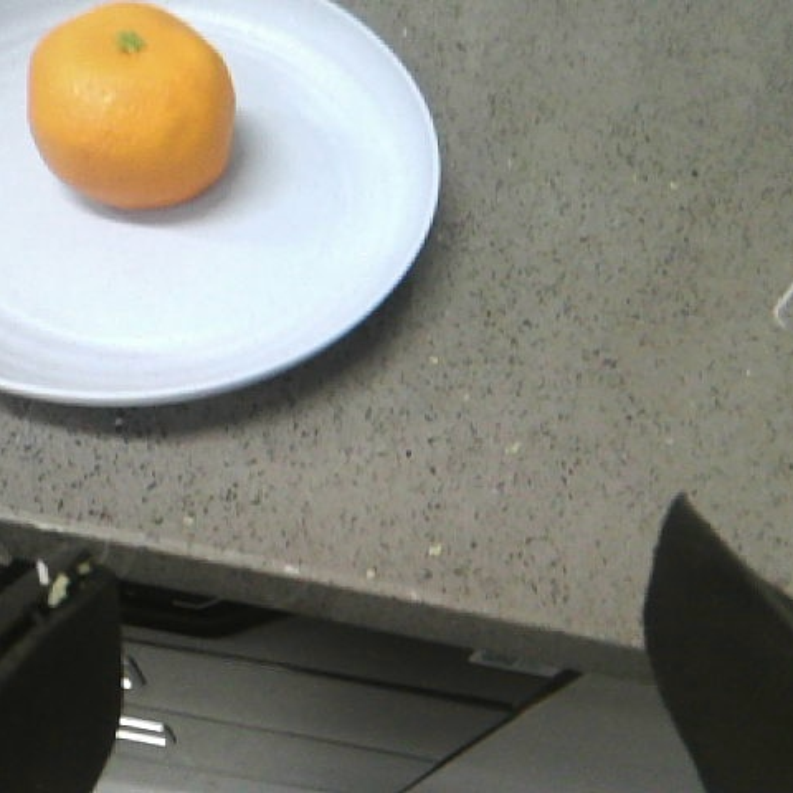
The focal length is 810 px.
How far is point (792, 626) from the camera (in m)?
0.085
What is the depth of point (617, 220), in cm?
34.9
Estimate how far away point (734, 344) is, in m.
0.320
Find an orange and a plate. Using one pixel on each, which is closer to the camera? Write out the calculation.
Orange: pixel (131, 108), depth ≈ 27.3 cm
Plate: pixel (270, 248), depth ≈ 31.6 cm
Depths: 27.3 < 31.6
Closer to the camera: orange
